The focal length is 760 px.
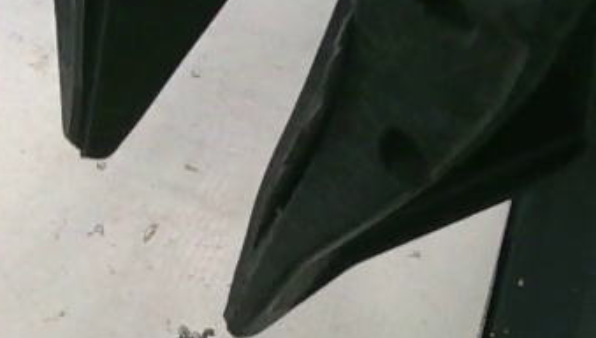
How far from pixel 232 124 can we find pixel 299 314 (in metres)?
0.111

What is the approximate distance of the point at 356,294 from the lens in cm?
34.6

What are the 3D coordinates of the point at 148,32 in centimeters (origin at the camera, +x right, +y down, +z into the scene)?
(-3.1, -2.8, 16.1)

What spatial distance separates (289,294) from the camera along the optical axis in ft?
0.493

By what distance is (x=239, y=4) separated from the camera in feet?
1.483

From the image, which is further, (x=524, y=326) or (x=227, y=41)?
(x=227, y=41)

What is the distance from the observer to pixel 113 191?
1.177ft

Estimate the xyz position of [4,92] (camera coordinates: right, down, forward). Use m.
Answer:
(-0.150, -0.039, 0.384)

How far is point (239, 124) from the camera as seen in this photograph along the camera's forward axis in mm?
396

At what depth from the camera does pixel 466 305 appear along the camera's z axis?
0.353 m

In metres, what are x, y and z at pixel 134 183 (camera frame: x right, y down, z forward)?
(-0.079, 0.007, 0.363)

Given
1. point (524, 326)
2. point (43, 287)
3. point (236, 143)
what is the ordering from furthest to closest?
1. point (236, 143)
2. point (524, 326)
3. point (43, 287)

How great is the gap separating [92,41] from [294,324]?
0.208 metres

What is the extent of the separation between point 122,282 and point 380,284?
11.8 cm

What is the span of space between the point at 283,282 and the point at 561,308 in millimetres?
256

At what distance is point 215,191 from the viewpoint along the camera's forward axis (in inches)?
14.51

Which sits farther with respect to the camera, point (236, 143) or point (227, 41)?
point (227, 41)

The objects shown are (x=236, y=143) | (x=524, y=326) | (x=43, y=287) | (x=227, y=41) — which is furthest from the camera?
(x=227, y=41)

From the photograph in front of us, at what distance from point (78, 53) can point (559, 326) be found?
0.911 feet

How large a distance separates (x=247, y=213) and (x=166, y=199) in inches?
1.54

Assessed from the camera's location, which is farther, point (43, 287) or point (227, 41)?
point (227, 41)

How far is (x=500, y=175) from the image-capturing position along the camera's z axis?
143 millimetres

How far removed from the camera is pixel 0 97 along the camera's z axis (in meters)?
0.382
